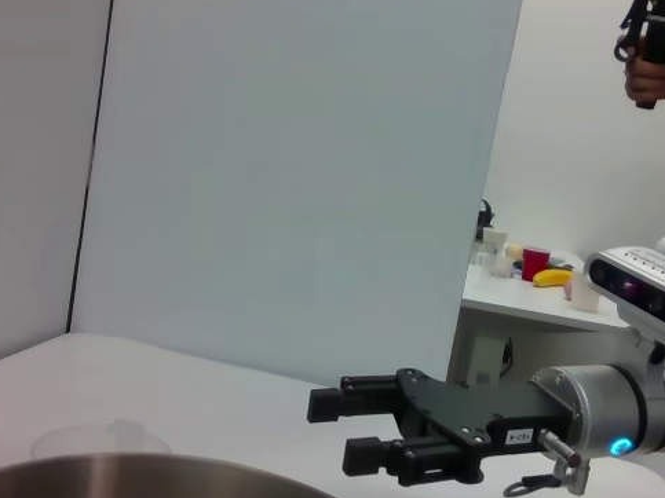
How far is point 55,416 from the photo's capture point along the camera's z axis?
0.673 meters

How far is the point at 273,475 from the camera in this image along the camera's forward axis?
40.6 centimetres

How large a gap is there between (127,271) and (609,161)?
1.952m

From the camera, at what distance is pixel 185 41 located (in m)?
0.845

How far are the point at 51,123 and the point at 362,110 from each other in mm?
297

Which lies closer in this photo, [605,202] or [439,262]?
[439,262]

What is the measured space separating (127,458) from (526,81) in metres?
2.327

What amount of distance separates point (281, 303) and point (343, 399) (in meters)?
0.334

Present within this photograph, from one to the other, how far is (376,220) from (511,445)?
1.226 feet

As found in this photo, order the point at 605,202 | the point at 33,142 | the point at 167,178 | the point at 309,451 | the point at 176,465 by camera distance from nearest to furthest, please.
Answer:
the point at 176,465
the point at 309,451
the point at 33,142
the point at 167,178
the point at 605,202

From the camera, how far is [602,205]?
2.536m

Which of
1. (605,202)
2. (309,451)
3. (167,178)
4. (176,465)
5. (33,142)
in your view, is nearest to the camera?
(176,465)

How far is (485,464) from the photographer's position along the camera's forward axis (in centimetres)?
72.2

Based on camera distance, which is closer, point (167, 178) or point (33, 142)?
point (33, 142)

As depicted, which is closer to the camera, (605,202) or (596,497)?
(596,497)

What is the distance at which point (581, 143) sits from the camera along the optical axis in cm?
252.3

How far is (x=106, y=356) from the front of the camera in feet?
2.747

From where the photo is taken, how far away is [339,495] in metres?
0.615

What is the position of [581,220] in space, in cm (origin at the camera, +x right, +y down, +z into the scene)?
(75.4, -8.6, 255.5)

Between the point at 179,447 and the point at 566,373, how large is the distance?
302 millimetres

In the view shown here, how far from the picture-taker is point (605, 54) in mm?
2478

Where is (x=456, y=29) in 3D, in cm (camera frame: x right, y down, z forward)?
(11.8, -21.0, 80.0)

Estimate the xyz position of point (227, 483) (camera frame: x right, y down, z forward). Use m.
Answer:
(-0.050, 0.112, 0.404)
